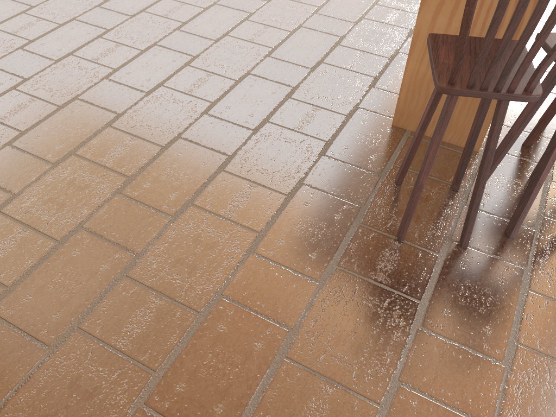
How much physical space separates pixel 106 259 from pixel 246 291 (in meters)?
0.68

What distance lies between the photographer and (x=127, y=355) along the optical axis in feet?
6.33

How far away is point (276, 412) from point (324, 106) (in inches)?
77.8

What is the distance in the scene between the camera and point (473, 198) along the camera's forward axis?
2.16 m

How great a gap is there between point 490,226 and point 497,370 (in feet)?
2.58

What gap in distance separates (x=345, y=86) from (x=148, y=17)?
1803mm

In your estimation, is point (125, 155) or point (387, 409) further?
point (125, 155)

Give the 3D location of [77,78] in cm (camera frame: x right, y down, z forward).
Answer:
(-137, -89, 330)

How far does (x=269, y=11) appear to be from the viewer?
4062mm

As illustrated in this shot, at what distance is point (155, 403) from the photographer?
180 cm

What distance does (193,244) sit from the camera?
7.63 ft

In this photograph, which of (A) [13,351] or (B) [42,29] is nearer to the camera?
(A) [13,351]

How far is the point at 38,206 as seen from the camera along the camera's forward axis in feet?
8.12

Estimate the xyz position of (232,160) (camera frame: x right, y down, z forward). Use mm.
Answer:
(-259, -271, 2746)

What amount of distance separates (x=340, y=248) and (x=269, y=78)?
154 centimetres

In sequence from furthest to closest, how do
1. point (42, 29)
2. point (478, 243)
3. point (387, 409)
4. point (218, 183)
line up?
point (42, 29) > point (218, 183) > point (478, 243) > point (387, 409)

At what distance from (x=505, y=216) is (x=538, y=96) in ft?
2.98

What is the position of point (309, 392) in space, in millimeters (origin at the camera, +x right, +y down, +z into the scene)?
(119, 704, 1838)

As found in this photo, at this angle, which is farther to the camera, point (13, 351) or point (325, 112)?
point (325, 112)

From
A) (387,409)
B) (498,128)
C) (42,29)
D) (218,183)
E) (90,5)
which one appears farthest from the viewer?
(90,5)

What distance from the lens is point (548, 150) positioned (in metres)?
2.10

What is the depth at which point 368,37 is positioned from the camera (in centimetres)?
378

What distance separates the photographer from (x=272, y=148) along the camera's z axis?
283cm
